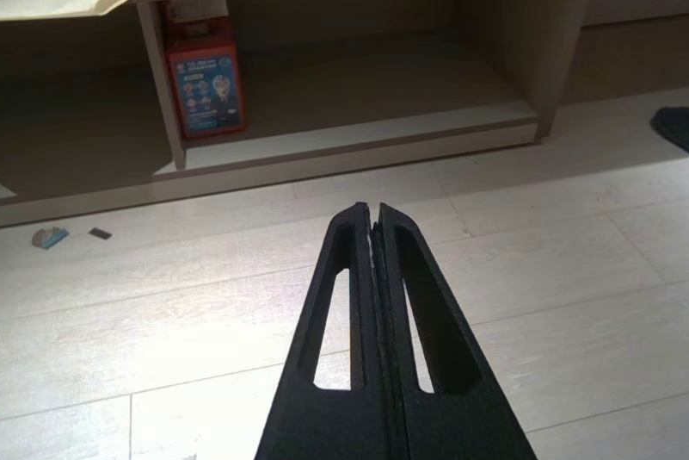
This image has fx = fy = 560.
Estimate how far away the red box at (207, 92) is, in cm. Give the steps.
True size: about 19.2 cm
Endpoints: (197, 38), (216, 134)
Size in pixels = sqrt((216 - 197)^2 + (134 - 38)^2) = 98 px
Distance from the camera = focal length * true size / size in pixels = 560 * 19.2 / 98 = 109.7 cm
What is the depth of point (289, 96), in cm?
130.4
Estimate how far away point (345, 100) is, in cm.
129.1
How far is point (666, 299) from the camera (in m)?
0.96
